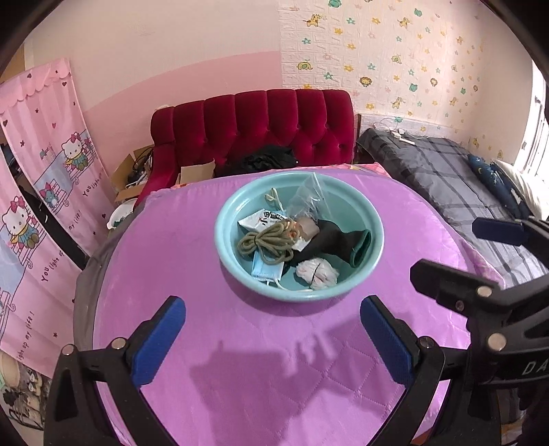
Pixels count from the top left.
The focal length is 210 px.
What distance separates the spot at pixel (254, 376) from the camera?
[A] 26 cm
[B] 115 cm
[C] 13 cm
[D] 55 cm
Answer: A
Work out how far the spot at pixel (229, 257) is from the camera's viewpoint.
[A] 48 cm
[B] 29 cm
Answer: B
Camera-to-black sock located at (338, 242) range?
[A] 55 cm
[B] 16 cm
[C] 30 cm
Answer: C
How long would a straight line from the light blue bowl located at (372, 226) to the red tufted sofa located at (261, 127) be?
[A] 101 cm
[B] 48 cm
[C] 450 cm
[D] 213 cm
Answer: A
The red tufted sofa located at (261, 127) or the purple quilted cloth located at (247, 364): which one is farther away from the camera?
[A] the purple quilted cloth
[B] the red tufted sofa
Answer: B
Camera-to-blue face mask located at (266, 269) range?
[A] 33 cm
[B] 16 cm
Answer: A
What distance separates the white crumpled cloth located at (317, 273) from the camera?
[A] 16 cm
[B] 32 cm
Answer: B
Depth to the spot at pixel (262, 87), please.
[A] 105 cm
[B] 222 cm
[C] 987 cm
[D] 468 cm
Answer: A
